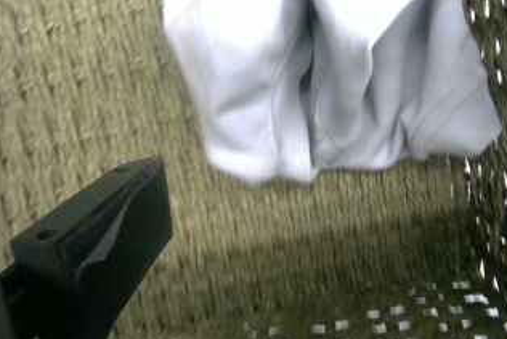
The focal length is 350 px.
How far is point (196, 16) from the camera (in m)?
0.119
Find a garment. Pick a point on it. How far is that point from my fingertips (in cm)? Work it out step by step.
Where the fingertips would meet: pixel (333, 176), depth: about 11.4 cm
Garment: pixel (318, 95), depth: about 14.2 cm
Forward = object depth - fingertip depth = 14.2 - 11.4 = 2.8 cm
Right of the fingertips: about -0.4 cm
Down from the fingertips: about -3.1 cm
Straight-line distance = sqrt(forward^2 + right^2 + down^2) = sqrt(2.8^2 + (-0.4)^2 + (-3.1)^2) = 4.2 cm
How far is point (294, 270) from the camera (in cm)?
18.5
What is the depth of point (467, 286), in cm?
17.9
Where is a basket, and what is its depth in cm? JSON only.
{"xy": [361, 259], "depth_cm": 18.7}
